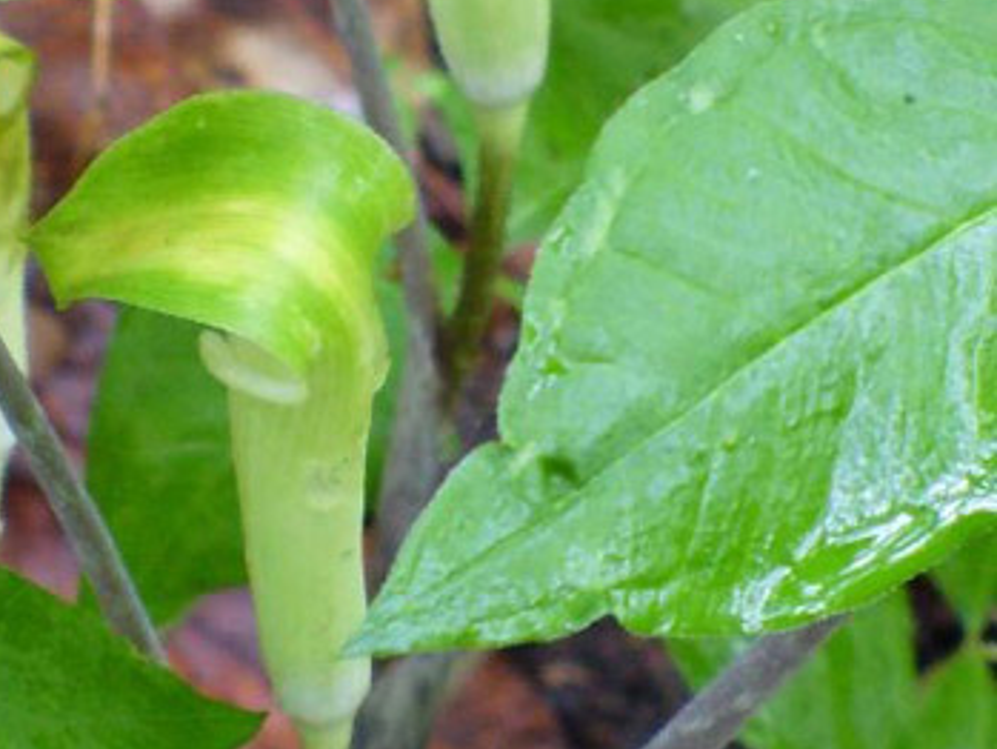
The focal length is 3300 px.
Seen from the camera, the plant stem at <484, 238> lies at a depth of 45.7cm.
